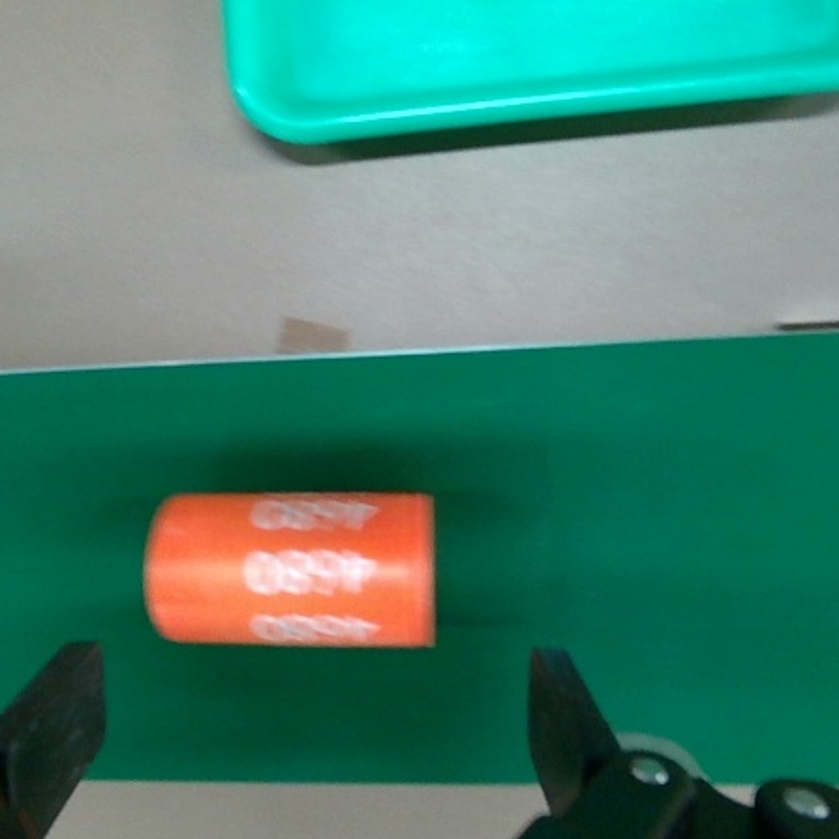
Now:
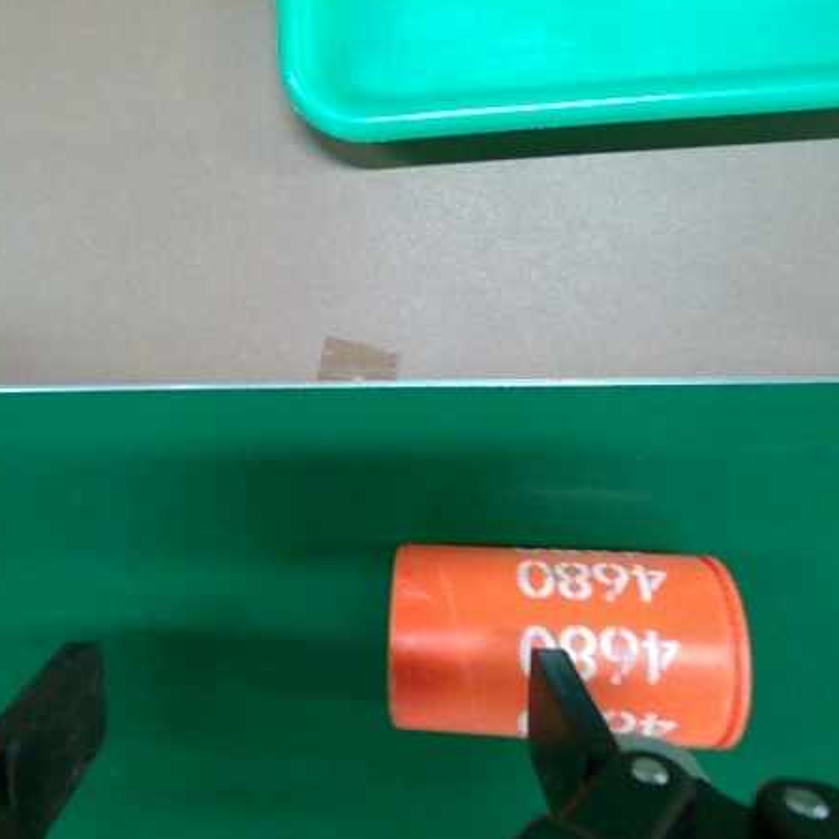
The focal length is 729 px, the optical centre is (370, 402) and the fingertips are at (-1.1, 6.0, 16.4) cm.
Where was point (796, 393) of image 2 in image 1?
[685, 349]
